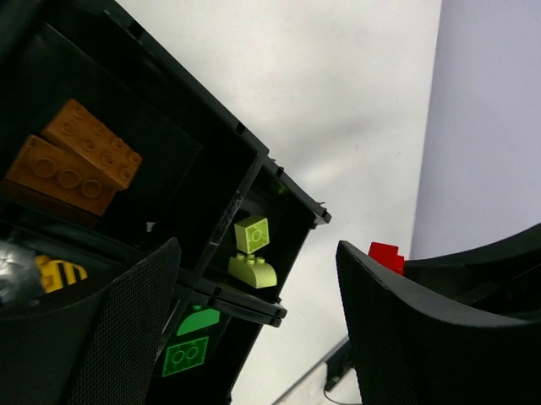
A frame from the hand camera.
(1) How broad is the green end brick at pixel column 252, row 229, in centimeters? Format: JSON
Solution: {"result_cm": 3.7}
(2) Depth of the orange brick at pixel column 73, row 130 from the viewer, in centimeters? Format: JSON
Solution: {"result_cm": 21.2}
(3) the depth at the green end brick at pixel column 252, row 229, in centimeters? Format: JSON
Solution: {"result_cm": 35.8}
